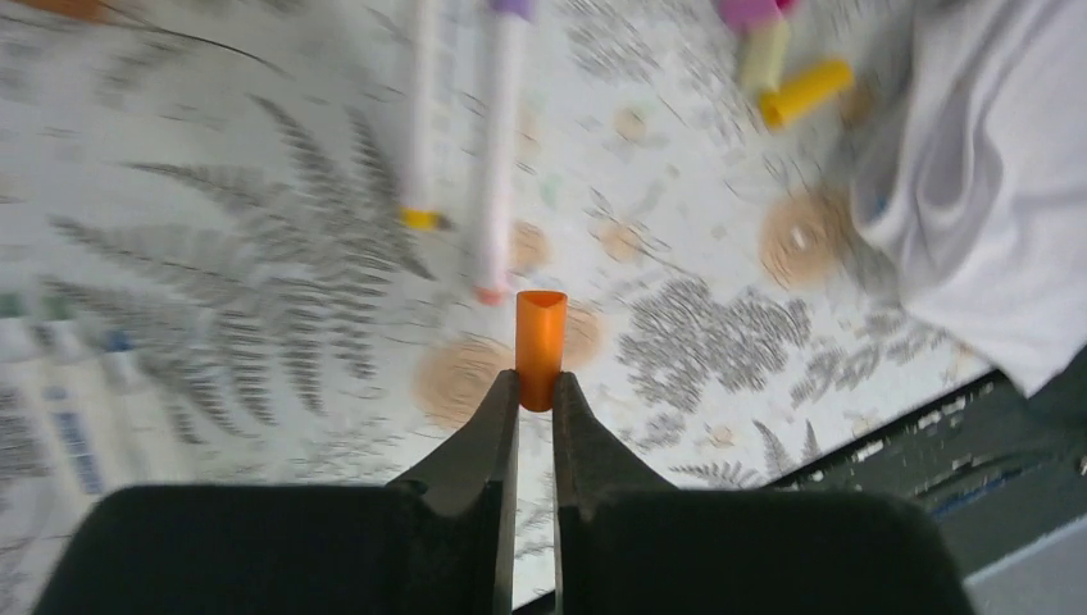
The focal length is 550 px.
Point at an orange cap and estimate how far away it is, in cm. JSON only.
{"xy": [541, 304], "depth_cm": 13.7}
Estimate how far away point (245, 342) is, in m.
0.191
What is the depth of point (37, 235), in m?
0.167
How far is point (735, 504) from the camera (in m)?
0.034
